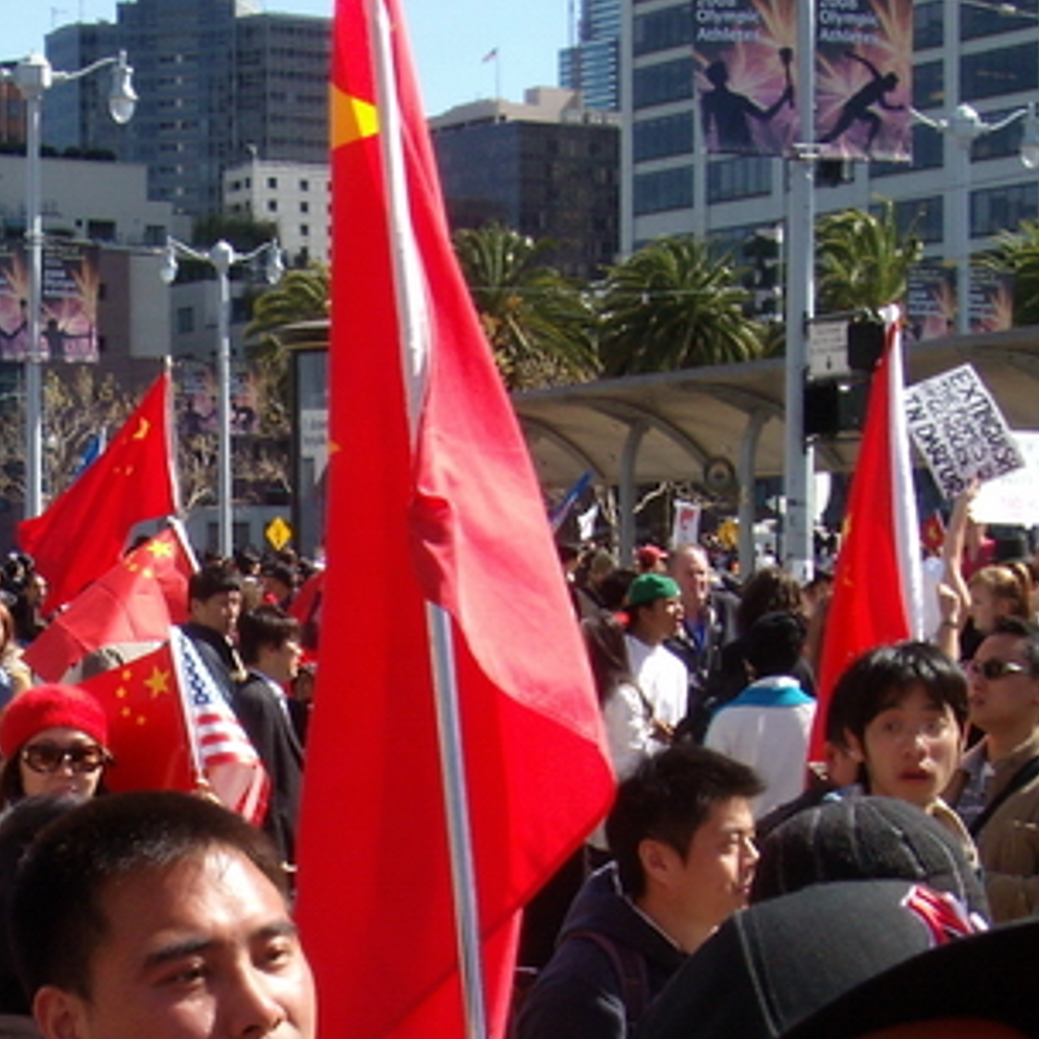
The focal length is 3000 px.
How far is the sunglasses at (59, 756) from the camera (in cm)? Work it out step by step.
Opposite edges: (20, 756), (109, 756)
Physical size ~ 15.6 cm
Size in the image = 109 - 20 = 89 px
Depth = focal length * physical size / size in the image = 3000 * 15.6 / 89 = 525.8 cm
